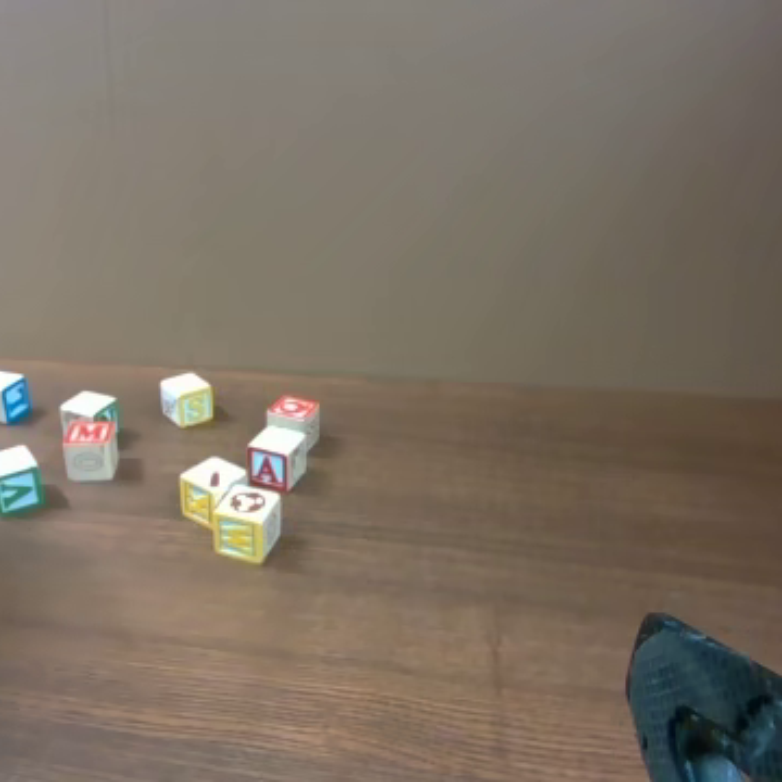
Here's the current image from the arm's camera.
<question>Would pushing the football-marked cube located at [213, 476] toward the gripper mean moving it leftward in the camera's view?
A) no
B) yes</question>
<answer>A)</answer>
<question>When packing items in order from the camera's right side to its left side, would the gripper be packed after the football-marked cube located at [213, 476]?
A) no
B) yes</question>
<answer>A)</answer>
